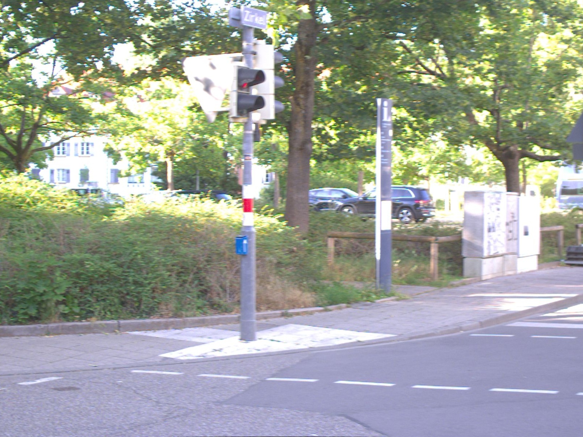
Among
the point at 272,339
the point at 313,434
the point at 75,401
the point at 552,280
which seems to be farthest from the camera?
the point at 552,280

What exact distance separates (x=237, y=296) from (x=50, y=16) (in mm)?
13593

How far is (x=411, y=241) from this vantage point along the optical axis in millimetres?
20305

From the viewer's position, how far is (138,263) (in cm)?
1394

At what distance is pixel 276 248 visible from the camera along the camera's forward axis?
16.2m

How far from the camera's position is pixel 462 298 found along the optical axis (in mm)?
18079

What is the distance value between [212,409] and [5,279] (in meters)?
4.84

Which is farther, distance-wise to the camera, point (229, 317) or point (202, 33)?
point (202, 33)

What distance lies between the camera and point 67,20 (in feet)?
88.6

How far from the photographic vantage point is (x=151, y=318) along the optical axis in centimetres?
1396

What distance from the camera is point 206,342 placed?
43.2ft

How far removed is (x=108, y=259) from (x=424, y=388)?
4894mm

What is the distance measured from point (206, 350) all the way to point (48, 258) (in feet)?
7.06

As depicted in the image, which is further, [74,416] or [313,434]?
[74,416]

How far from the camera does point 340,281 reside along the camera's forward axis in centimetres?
1755

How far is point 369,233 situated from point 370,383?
404 inches

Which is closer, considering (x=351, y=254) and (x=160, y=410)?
(x=160, y=410)

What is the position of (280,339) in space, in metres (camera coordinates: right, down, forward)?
(-0.12, 1.31, 13.63)

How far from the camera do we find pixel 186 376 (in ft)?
36.5

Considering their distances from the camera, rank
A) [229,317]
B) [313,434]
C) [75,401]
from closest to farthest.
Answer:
1. [313,434]
2. [75,401]
3. [229,317]

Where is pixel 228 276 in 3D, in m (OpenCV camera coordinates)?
(-0.76, 0.69, 15.03)

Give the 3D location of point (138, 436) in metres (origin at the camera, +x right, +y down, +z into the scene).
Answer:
(-1.01, 1.42, 8.17)

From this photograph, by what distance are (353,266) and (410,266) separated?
990mm
